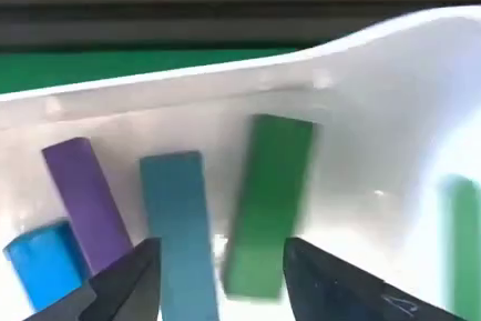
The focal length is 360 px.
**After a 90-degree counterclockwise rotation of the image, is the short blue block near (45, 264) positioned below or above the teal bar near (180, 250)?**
Below

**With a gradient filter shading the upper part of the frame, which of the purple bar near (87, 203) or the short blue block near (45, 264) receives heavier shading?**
The purple bar

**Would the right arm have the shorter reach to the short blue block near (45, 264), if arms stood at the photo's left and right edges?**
No

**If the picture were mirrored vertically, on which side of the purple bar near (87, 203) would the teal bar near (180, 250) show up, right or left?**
Right

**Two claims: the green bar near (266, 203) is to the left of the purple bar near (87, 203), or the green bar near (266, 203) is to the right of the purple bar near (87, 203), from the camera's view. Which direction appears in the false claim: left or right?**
Left

